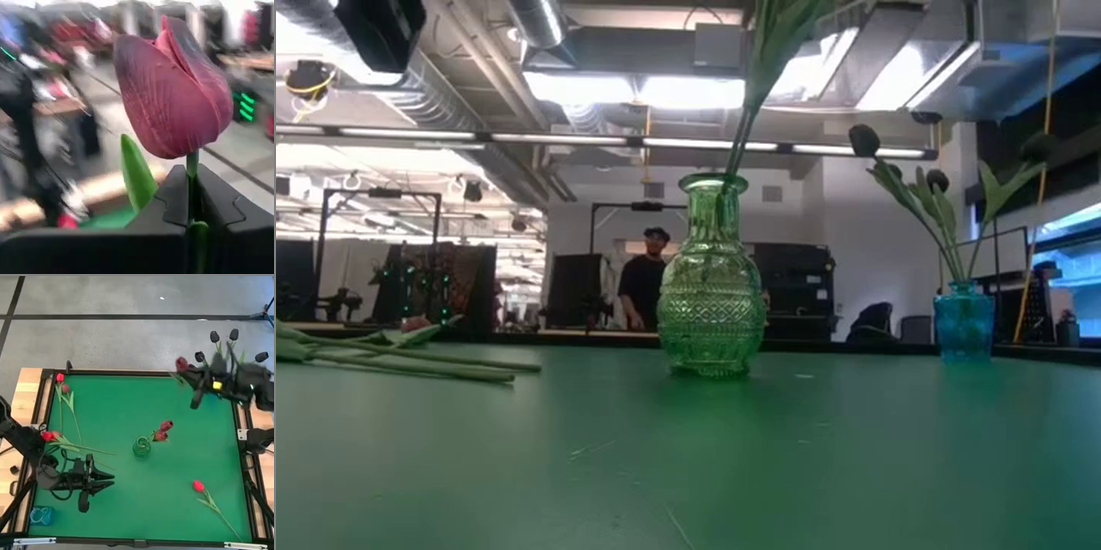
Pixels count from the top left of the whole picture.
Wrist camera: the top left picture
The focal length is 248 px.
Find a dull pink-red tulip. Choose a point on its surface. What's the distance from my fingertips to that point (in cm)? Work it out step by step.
Where the fingertips would meet: pixel (183, 176), depth ≈ 10.9 cm
Dull pink-red tulip: pixel (172, 86), depth ≈ 8.6 cm
Forward = object depth − fingertip depth = 8.6 − 10.9 = -2.3 cm
Right of the fingertips ≈ -0.6 cm
Down from the fingertips ≈ -3.5 cm
Total distance = √(forward² + right² + down²) = √((-2.3)² + (-0.6)² + (-3.5)²) = 4.2 cm
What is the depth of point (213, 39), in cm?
405.4
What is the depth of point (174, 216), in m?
0.06
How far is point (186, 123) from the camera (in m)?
0.09
